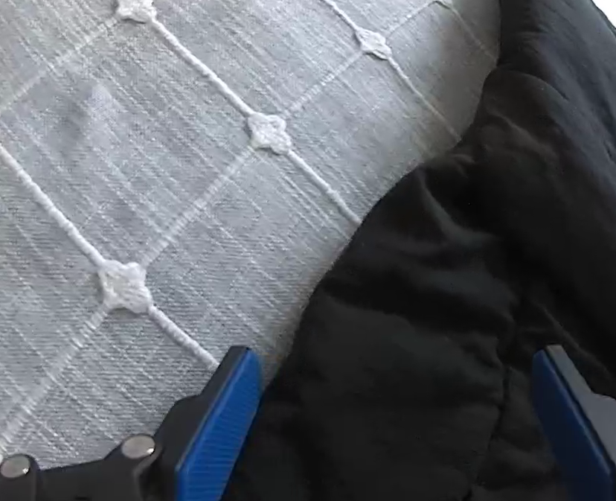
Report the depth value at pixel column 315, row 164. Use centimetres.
about 16 cm
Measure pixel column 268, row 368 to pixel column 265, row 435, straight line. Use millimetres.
about 22 mm
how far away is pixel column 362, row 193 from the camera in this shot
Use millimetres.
about 169 mm
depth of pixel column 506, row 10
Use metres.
about 0.20 m
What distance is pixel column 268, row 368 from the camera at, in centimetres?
about 14 cm
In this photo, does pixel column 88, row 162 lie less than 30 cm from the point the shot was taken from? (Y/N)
Y
